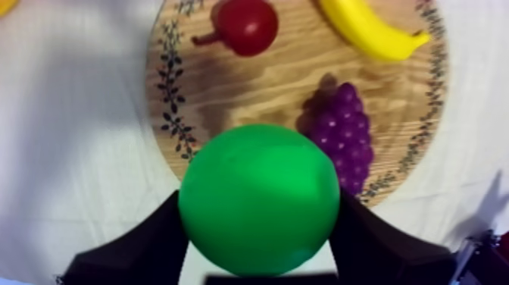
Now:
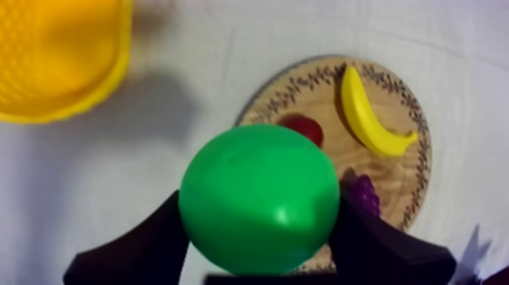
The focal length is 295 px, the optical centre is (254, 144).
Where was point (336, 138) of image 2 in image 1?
[305, 30]
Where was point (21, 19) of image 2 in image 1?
out of view
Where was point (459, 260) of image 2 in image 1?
[475, 211]
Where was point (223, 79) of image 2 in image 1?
out of view
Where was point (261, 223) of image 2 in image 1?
moved
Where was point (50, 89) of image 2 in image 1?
out of view
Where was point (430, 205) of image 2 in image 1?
[445, 137]
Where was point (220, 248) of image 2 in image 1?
on the gripper
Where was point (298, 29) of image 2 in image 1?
out of view
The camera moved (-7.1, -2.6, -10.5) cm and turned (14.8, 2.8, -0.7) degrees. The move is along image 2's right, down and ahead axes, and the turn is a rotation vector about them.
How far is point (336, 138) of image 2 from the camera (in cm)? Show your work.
Match in image 1: (305, 30)
Lens distortion: too large to triangulate
Estimated depth ≈ 38.0 cm
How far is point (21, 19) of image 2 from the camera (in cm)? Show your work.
Match in image 1: out of view, so can't triangulate
Estimated depth ≈ 25.9 cm
